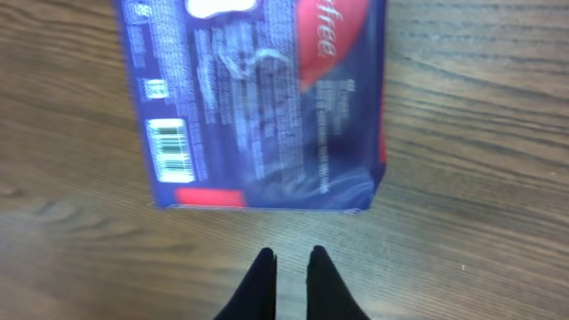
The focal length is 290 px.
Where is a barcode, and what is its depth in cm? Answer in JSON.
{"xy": [171, 148], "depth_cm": 14.0}
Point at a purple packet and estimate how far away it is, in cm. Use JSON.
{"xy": [266, 98], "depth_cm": 12.0}
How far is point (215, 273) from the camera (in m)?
0.232
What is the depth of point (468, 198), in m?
0.166
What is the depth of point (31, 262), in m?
0.292
